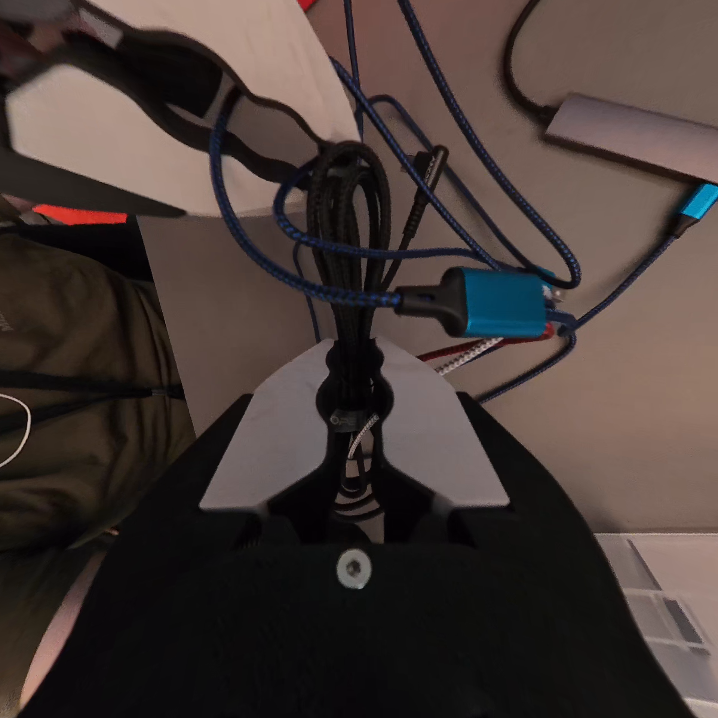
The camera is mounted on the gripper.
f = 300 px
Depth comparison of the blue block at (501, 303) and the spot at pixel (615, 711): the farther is the blue block at (501, 303).
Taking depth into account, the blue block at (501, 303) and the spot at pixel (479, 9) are 22.0 cm apart.
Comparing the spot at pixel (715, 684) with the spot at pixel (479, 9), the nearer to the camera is the spot at pixel (715, 684).
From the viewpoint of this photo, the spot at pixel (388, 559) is 5.1 cm away.
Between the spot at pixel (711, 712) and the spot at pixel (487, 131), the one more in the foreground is the spot at pixel (711, 712).
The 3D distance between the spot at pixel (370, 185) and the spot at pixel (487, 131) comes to 13.4 cm.
